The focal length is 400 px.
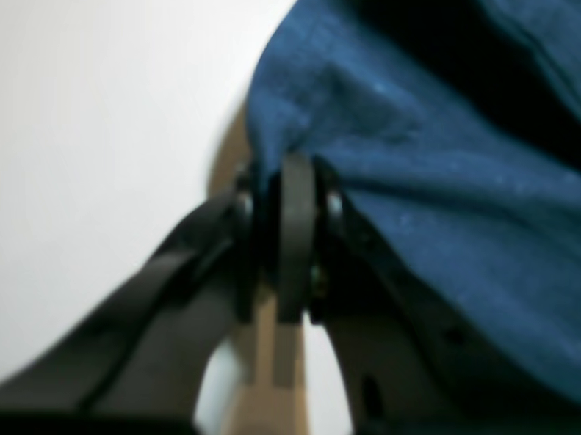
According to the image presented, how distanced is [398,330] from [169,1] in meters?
0.125

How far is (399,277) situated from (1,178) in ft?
0.384

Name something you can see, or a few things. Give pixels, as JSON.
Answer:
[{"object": "t-shirt", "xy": [496, 179]}]

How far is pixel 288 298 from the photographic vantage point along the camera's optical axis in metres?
0.106

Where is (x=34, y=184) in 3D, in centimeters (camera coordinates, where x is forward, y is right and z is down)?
(11.8, -7.8, -1.0)

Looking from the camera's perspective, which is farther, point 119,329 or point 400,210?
point 400,210

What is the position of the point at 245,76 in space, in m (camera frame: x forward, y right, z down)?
(0.131, -0.015, -0.047)

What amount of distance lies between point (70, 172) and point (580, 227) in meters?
0.175

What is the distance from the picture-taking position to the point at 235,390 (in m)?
0.121

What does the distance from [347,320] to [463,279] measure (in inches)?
2.68

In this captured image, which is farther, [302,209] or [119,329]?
[302,209]

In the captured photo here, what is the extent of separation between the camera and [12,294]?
0.113 metres

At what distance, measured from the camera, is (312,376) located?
0.124m

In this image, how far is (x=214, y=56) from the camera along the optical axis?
130 mm

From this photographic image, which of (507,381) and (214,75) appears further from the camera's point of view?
(214,75)

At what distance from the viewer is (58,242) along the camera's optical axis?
117mm

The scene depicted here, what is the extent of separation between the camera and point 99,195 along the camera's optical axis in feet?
0.394

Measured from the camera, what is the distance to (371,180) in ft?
0.434
